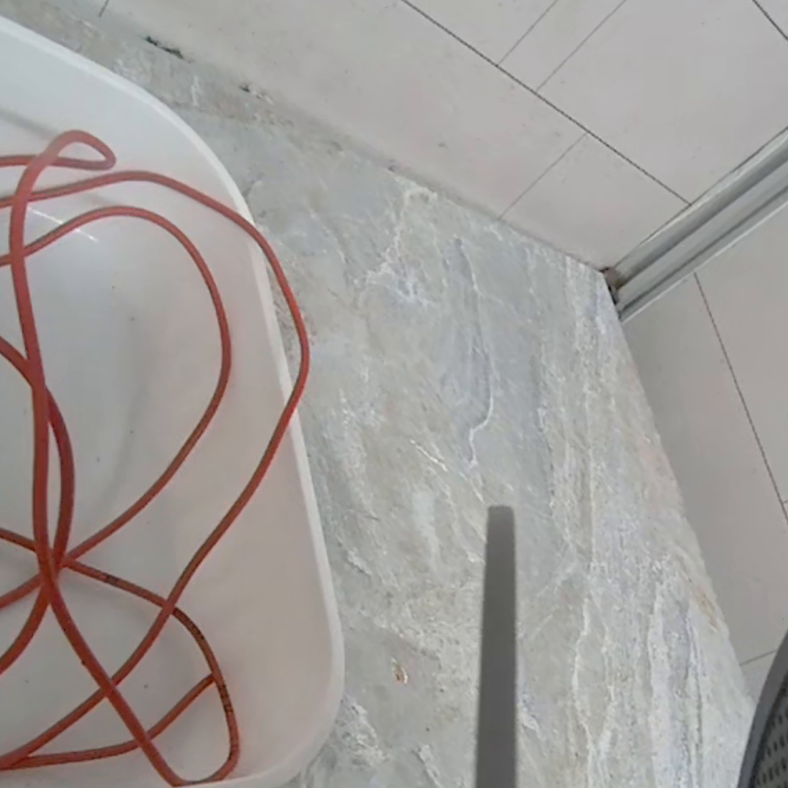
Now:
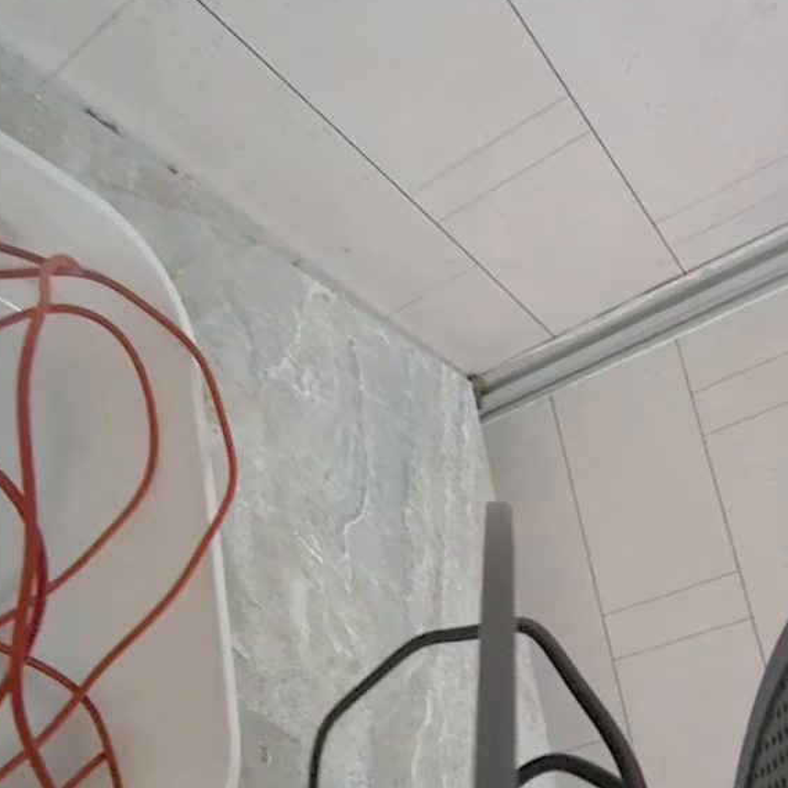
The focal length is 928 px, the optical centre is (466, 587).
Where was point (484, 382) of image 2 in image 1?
[618, 274]
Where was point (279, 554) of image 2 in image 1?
[396, 464]
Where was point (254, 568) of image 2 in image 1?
[368, 480]
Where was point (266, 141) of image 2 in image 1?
[334, 34]
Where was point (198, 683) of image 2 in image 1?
[292, 592]
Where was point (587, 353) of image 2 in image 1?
[730, 215]
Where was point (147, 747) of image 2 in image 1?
[250, 664]
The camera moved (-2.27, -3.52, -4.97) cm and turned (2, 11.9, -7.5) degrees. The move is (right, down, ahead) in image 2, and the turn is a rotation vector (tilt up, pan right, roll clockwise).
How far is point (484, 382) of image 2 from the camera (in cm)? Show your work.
In image 1: (618, 274)
Lens distortion: small, but non-square pixels can throw off triangulation
Estimated depth ~ 85.8 cm
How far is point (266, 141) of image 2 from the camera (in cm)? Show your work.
In image 1: (334, 34)
Lens distortion: small, but non-square pixels can throw off triangulation
Estimated depth ~ 55.2 cm
